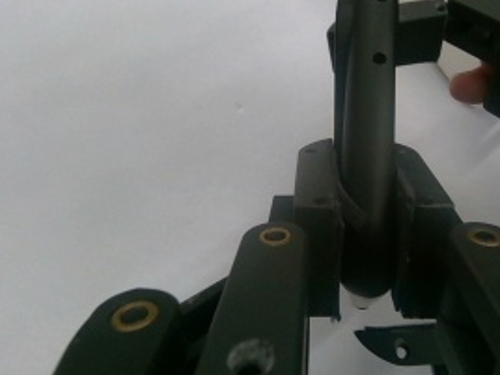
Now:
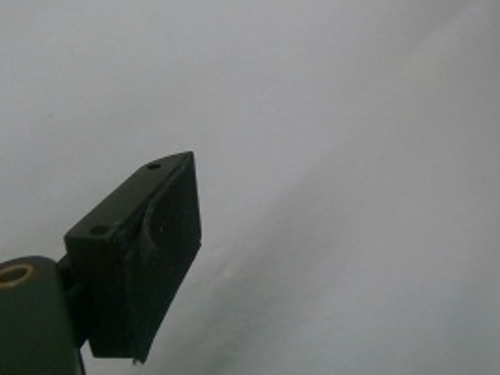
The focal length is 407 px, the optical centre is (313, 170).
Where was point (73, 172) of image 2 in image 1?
[3, 299]
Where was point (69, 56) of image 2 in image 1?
[20, 180]
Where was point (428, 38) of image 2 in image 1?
hidden
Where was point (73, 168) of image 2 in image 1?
[3, 296]
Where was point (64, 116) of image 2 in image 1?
[4, 243]
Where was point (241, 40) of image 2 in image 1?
[176, 172]
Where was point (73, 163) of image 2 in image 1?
[4, 291]
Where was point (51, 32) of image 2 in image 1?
[7, 151]
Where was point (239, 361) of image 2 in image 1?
out of view
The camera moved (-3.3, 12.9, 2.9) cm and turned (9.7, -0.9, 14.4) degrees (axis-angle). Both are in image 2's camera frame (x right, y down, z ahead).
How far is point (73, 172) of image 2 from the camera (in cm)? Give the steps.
Match in image 1: (3, 299)
Lens distortion: small
Corrected for the turn = (3, 299) rotated by (-9.7, 0.9, -14.4) degrees = (40, 458)
Disparity in y = 458 - 172 = 286 px
Pixels from centre = 458 - 170 = 288 px
Depth = (focal length × move down - pixels from centre × move ahead) / disparity = (407 × 12.9 - 288 × 2.9) / 286 = (5250.3 - 835.2) / 286 = 4415.1 / 286 = 15.4 cm
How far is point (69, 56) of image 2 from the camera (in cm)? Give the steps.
Match in image 1: (20, 180)
Lens distortion: small
Corrected for the turn = (20, 180) rotated by (-9.7, 0.9, -14.4) degrees = (40, 323)
Disparity in y = 323 - 56 = 267 px
Pixels from centre = 323 - 170 = 153 px
Depth = (focal length × move down - pixels from centre × move ahead) / disparity = (407 × 12.9 - 153 × 2.9) / 267 = (5250.3 - 443.7) / 267 = 4806.6 / 267 = 18.0 cm
